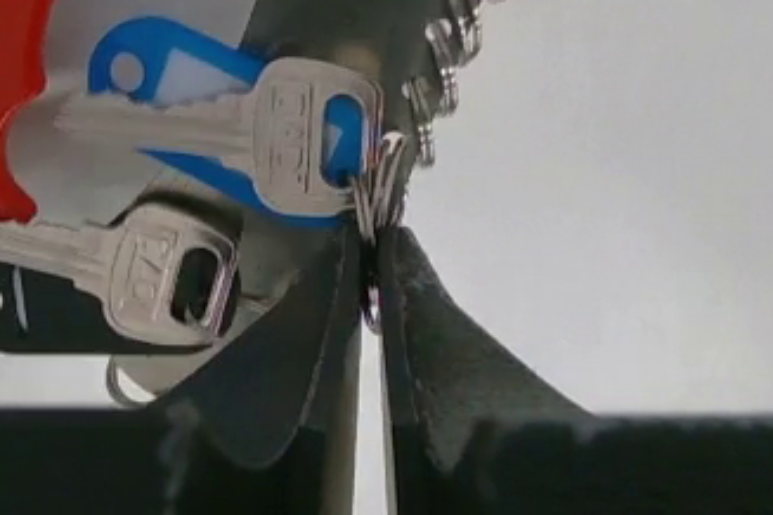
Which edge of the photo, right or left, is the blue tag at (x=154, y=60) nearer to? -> left
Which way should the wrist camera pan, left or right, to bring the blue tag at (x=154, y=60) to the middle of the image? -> left
